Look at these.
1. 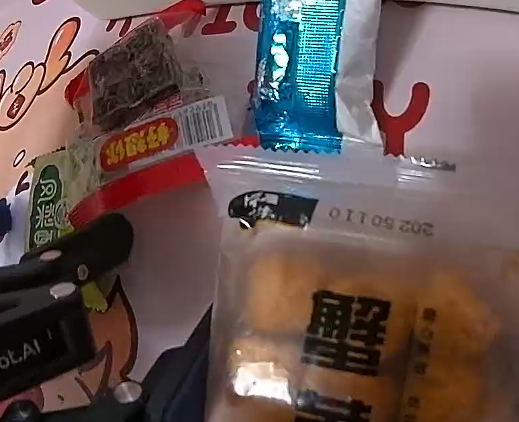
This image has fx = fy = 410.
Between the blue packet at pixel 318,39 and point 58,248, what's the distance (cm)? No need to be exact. Just about 11 cm.
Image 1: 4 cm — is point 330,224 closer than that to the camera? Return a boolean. false
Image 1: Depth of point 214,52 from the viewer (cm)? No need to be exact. Maybe 17 cm.
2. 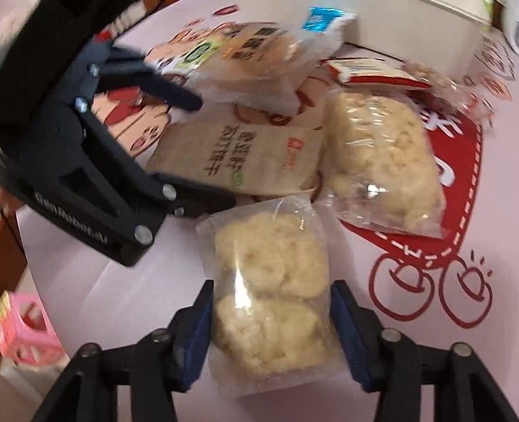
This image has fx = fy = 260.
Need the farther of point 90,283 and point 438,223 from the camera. Point 90,283 is further away.
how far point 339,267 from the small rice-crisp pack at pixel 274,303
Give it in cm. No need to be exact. 5 cm
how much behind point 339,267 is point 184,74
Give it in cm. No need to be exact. Something like 9 cm.
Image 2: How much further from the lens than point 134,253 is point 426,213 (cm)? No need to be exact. It's 2 cm deeper.
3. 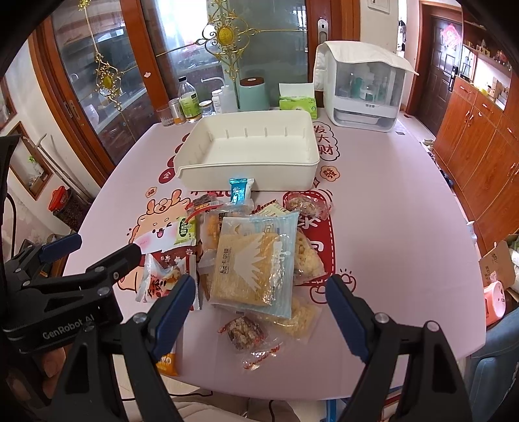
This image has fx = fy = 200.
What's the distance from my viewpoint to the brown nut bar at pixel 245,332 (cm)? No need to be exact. I'd say 25 cm.
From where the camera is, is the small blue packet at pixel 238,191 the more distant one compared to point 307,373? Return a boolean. true
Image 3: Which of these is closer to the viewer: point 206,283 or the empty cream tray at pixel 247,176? Looks like point 206,283.
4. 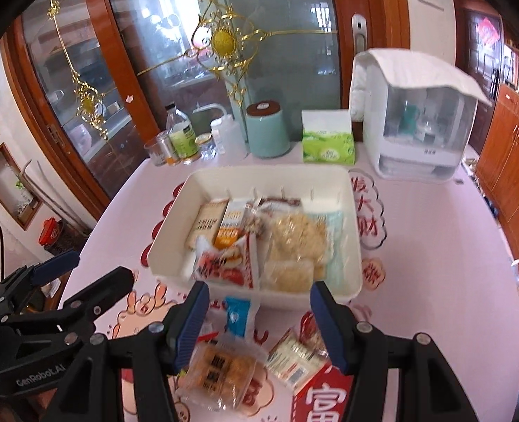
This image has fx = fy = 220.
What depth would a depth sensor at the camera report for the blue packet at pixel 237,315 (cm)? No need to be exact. The blue packet at pixel 237,315 sits about 27 cm away.
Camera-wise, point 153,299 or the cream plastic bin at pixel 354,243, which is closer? That's the cream plastic bin at pixel 354,243.
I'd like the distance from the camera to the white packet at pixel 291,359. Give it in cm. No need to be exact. Roughly 23 cm from the viewpoint.
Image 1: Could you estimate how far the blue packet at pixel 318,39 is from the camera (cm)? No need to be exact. It's roughly 12 cm from the lens.
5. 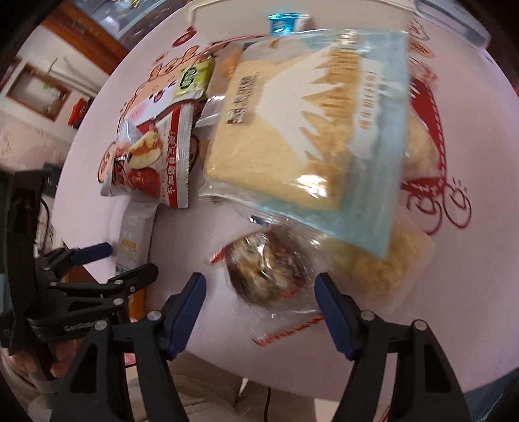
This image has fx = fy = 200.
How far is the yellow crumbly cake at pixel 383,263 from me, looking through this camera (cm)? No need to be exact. The camera is 9 cm from the yellow crumbly cake at pixel 383,263.
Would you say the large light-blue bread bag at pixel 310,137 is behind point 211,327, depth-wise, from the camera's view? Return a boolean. false
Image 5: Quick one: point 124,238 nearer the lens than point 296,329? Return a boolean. false
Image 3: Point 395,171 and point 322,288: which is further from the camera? Point 395,171 is further away.
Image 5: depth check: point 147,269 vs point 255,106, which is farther Point 147,269, I'd say.
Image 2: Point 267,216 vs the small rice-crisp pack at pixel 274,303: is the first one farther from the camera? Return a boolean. true
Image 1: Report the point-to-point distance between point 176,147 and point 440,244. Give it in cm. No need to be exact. My estimate is 10 cm.
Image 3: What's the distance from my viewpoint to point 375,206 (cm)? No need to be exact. About 38 cm.
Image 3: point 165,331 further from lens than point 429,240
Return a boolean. false
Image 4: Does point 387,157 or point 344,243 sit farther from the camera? Point 387,157 is more distant.
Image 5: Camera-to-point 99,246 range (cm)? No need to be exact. About 18 cm.
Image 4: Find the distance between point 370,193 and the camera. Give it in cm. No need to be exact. Somewhere near 42 cm.
